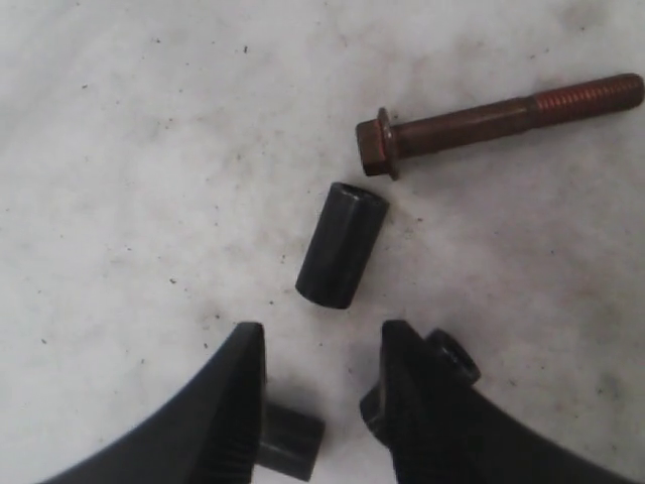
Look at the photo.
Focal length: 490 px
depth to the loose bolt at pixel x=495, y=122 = 0.130 m
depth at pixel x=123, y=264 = 0.165 m
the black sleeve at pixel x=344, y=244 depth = 0.136 m
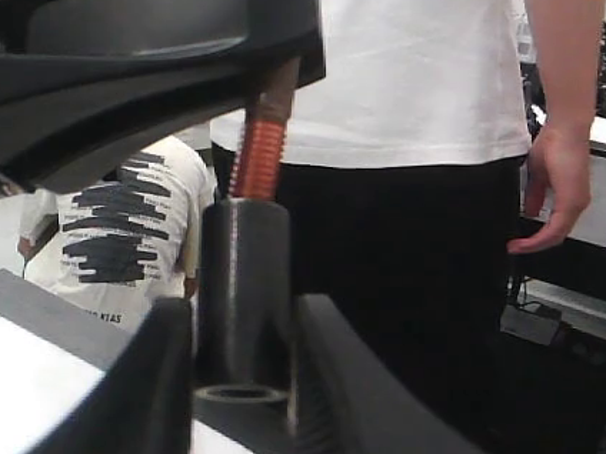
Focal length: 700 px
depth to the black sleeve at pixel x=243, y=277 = 0.119 m
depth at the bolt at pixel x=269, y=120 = 0.137 m
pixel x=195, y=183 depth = 1.716 m
